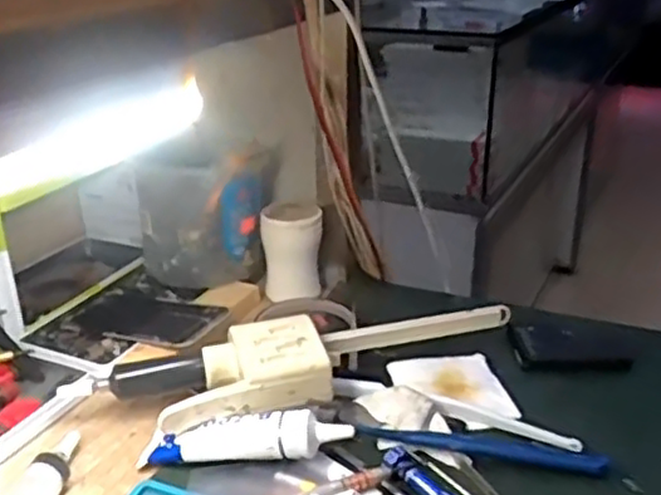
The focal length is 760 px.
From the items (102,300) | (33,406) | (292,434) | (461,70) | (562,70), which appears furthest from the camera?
(562,70)

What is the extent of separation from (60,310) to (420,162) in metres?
0.836

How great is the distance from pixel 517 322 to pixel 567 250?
7.214ft

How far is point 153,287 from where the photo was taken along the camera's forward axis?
693 mm

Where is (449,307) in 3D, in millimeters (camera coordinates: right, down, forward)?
(110, 56, 717)

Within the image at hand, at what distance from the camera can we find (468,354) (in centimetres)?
59.7

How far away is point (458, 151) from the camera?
1.334 m

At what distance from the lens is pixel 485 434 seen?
1.710ft

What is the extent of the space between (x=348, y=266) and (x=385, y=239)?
74.5 centimetres

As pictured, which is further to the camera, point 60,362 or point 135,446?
point 60,362

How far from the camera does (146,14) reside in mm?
412

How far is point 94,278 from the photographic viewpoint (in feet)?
2.399

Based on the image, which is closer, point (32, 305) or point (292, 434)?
point (292, 434)

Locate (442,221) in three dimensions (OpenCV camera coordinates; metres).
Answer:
(0.200, -0.046, 1.370)

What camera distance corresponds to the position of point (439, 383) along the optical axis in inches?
22.42

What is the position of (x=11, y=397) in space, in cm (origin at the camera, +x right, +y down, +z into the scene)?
(-23.7, 11.2, 55.5)

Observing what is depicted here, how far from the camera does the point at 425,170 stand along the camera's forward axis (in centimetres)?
134.7

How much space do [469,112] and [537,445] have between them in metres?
0.962

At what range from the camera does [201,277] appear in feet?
2.271

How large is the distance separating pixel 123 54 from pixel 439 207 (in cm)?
98.9

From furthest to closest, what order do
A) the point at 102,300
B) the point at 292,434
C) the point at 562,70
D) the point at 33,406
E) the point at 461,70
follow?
1. the point at 562,70
2. the point at 461,70
3. the point at 102,300
4. the point at 33,406
5. the point at 292,434

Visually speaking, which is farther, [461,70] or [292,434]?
[461,70]

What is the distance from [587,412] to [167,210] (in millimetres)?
381
